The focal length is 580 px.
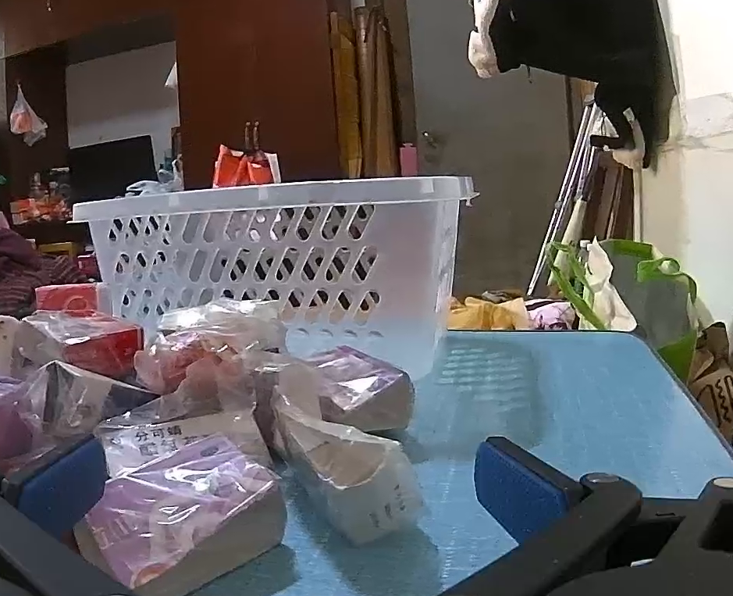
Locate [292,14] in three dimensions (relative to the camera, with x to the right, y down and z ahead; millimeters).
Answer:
(-313, -1312, 2450)

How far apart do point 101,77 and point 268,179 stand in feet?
4.920

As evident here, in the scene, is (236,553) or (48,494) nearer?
(48,494)

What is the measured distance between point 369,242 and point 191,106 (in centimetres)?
258.0

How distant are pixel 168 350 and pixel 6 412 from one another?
80 mm

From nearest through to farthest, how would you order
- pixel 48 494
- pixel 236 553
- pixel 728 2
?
1. pixel 48 494
2. pixel 236 553
3. pixel 728 2

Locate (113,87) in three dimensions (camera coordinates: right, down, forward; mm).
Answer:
(-1486, -1279, 3087)

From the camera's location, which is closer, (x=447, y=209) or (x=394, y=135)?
(x=447, y=209)

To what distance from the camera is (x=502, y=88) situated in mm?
2692

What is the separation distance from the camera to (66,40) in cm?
269.4

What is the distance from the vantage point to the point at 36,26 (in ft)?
8.716

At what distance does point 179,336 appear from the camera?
0.271 meters

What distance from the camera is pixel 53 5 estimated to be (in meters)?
2.609

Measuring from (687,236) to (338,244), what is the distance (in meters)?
1.156

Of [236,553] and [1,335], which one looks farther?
[1,335]

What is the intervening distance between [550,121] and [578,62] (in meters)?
1.526

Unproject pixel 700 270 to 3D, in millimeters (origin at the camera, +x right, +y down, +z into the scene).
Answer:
(736, -59, 1121)

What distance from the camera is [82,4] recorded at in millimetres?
2585

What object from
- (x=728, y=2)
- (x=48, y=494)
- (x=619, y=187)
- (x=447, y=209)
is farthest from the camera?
(x=619, y=187)

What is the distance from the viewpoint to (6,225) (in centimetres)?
283.3

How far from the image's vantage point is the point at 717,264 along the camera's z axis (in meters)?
1.023

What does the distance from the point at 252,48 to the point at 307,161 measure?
0.610 meters

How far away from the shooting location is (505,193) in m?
2.800
